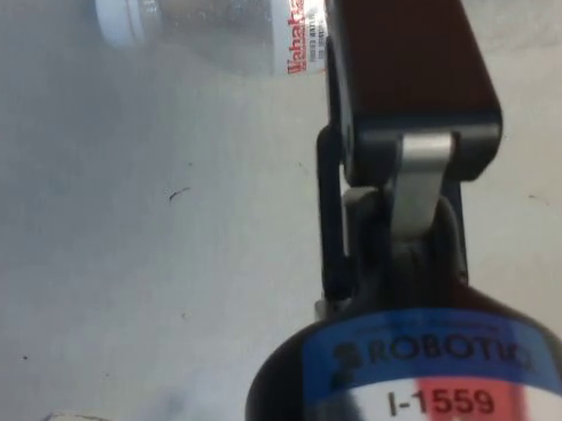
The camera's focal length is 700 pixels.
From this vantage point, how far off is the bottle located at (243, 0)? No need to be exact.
approx. 28 cm

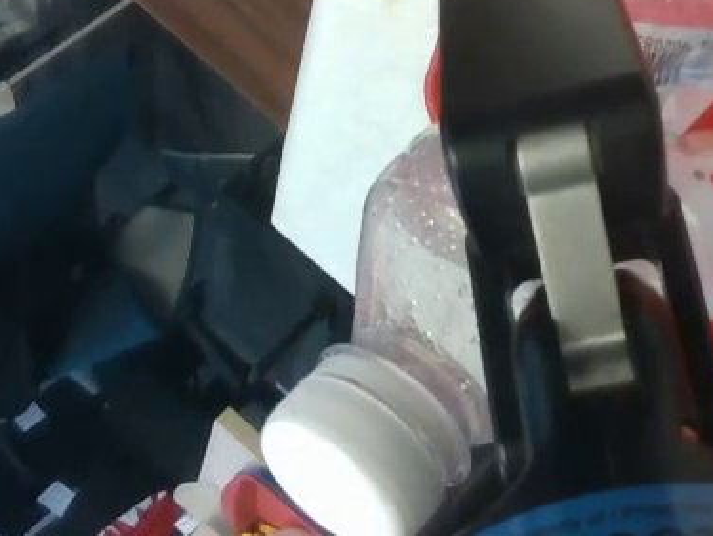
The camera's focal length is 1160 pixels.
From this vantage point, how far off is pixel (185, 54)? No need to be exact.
approx. 244 cm

